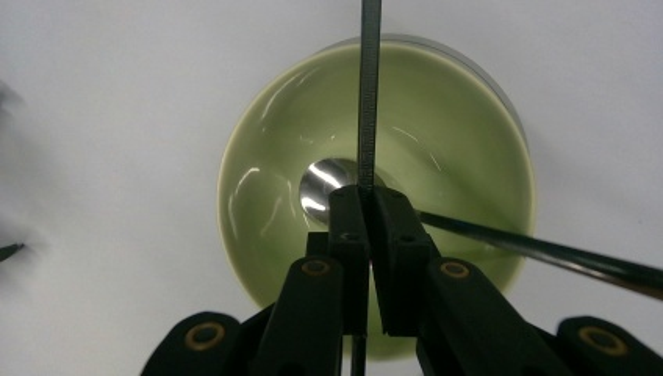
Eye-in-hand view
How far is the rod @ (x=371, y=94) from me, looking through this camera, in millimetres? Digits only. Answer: 88
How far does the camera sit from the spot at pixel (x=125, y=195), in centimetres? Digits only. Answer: 21.6
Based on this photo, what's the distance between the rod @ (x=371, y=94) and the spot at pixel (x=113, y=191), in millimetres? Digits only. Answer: 199
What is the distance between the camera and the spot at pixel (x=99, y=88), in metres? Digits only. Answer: 0.214
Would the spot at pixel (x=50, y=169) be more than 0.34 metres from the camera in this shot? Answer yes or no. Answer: no
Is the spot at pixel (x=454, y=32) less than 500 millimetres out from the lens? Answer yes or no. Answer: yes
